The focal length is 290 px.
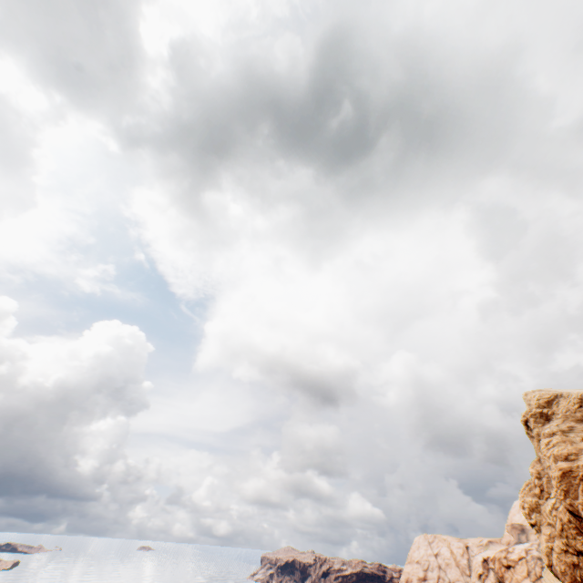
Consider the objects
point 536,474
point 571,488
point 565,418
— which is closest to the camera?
point 571,488

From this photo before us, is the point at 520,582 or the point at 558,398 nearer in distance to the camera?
the point at 558,398

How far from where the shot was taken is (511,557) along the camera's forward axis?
7969 cm

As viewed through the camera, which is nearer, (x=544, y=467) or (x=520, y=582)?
(x=544, y=467)

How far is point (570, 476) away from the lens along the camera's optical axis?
25000mm

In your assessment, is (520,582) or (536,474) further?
(520,582)

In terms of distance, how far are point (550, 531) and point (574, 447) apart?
817 centimetres

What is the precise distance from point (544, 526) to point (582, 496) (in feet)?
22.9

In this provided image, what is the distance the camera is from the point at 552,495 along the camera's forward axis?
2822 centimetres

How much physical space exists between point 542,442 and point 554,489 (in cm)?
802

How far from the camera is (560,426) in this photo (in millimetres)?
34031

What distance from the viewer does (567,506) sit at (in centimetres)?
2450

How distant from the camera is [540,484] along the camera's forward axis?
29.9 m

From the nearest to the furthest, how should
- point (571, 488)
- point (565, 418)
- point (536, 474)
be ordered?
point (571, 488)
point (536, 474)
point (565, 418)

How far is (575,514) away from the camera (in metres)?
24.2

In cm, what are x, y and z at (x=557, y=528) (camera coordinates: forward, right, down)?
(2567, 2339, 2090)

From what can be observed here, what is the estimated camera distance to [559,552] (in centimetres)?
2505

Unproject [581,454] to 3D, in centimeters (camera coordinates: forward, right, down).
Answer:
(2812, 2799, 1569)

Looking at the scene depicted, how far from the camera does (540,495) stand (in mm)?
29438

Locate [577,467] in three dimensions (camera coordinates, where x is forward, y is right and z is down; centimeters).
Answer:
(2498, 2455, 1511)

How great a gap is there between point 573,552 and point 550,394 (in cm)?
1857

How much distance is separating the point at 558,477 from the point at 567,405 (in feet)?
46.0

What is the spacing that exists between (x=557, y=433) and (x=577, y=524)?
12466 millimetres
